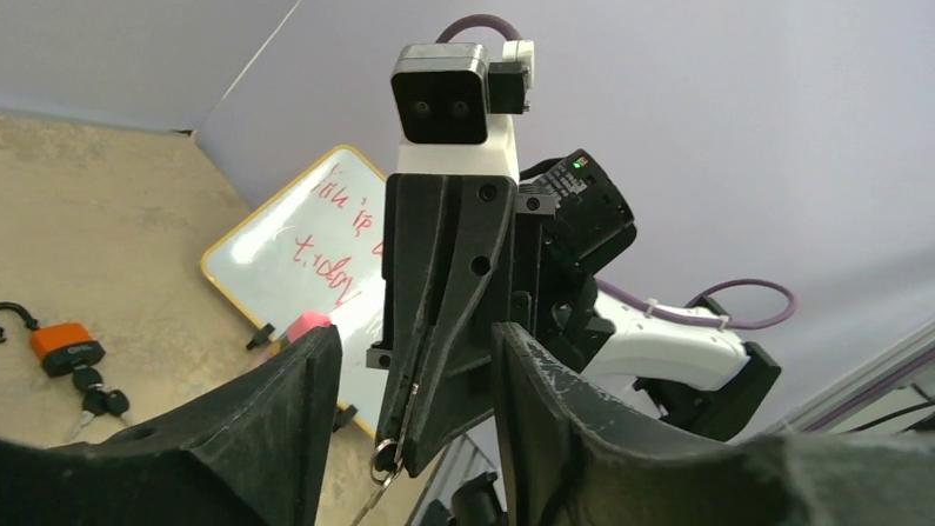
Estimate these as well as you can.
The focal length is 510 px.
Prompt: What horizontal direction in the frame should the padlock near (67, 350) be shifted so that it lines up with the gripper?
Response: right

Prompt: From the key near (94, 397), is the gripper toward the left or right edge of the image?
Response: right

